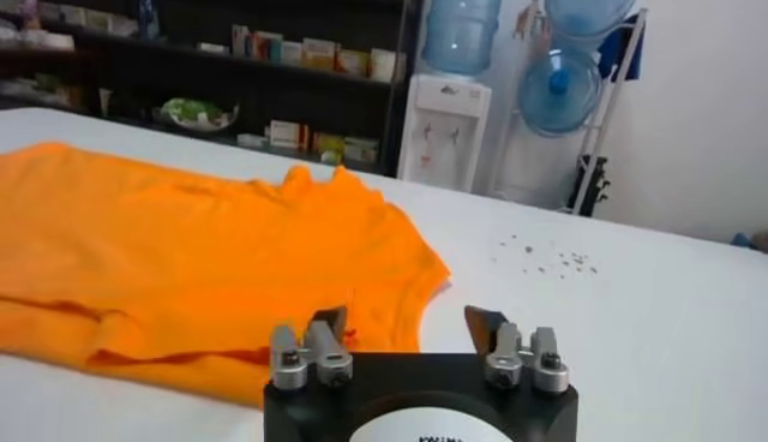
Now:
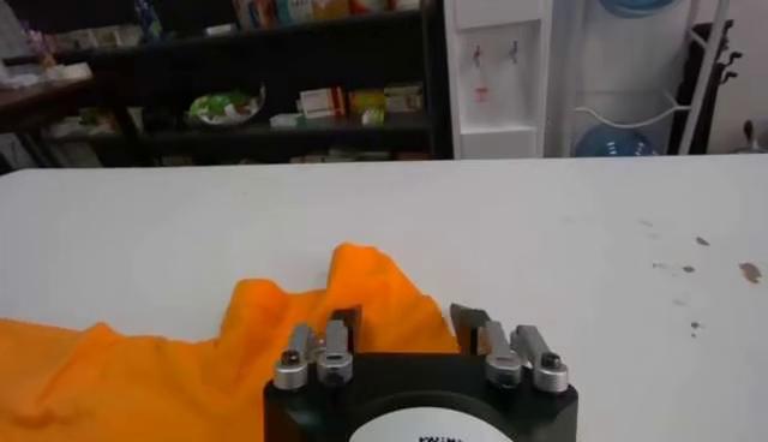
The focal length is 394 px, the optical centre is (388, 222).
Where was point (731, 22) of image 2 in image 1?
[605, 159]
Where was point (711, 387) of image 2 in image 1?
[490, 277]
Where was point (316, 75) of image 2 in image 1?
[289, 110]
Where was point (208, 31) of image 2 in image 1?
[201, 46]
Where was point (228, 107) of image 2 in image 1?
[202, 114]
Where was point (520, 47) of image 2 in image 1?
[460, 134]
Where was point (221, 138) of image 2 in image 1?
hidden
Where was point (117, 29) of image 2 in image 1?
[110, 17]
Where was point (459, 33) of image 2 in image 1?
[416, 110]
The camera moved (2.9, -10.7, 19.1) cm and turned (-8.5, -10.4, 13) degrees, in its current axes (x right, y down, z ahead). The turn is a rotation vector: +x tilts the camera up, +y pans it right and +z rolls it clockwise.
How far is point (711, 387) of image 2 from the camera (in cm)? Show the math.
Same point in image 1: (490, 277)
Lens distortion: small
With the camera's turn undone = (490, 277) rotated by (8.5, 10.4, -13) degrees = (574, 186)
Shift in y = 186 − 387 = -201 px
Pixels from centre = 186 − 222 = -36 px
Depth = (focal length × move down − pixels from centre × move ahead) ÷ shift = (394 × (-10.7) − (-36) × 19.1) ÷ (-201) = (-4215.8 − (-687.6)) ÷ (-201) = -3528.2 ÷ (-201) = 17.6 cm
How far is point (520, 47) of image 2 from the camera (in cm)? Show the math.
Same point in image 1: (460, 134)
Lens distortion: small
With the camera's turn undone = (460, 134) rotated by (8.5, 10.4, -13) degrees = (511, 40)
Shift in x = 511 − 520 = -9 px, too small to triangulate
Depth by eye ≈ 116.5 cm
